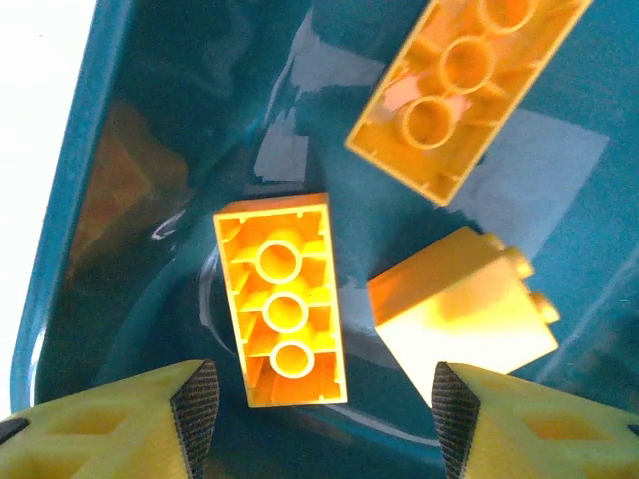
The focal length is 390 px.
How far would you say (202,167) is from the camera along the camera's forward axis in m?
0.108

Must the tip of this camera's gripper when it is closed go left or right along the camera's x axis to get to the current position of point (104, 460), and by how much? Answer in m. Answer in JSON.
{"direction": "left", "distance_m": 0.031}

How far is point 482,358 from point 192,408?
75mm

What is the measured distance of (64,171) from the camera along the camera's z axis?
2.52 inches

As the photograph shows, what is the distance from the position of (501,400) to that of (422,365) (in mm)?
38

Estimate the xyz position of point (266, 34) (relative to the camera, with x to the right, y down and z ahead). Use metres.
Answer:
(-0.014, -0.054, 0.103)

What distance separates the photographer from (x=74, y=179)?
6.4 cm

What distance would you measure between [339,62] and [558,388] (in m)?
0.136

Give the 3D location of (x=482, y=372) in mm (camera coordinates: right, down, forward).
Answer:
(35, 28, 82)

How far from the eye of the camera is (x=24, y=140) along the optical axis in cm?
12.8

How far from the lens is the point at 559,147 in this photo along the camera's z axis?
119 mm

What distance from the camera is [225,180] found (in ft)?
0.400

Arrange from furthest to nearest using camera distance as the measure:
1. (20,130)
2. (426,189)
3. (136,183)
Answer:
(20,130) → (426,189) → (136,183)

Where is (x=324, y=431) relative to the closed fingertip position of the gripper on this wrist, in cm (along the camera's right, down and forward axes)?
(0.1, 3.7, 4.9)

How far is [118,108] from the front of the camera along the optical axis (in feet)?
0.210

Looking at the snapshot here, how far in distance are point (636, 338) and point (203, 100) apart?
0.148 meters

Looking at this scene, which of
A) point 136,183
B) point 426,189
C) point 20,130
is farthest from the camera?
point 20,130

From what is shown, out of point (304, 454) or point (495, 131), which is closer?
point (495, 131)

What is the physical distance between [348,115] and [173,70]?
0.059m

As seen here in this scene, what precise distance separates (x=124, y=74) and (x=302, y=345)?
8.4 cm

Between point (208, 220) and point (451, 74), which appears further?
point (208, 220)

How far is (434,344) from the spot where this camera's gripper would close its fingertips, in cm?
3.3

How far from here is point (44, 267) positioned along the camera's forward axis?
0.068 meters

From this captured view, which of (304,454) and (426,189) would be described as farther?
(304,454)

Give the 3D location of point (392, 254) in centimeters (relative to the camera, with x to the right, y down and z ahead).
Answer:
(2.5, 0.5, 13.1)

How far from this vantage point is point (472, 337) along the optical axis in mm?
103

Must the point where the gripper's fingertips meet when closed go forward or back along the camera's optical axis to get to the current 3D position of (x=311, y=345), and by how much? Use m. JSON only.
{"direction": "forward", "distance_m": 0.025}
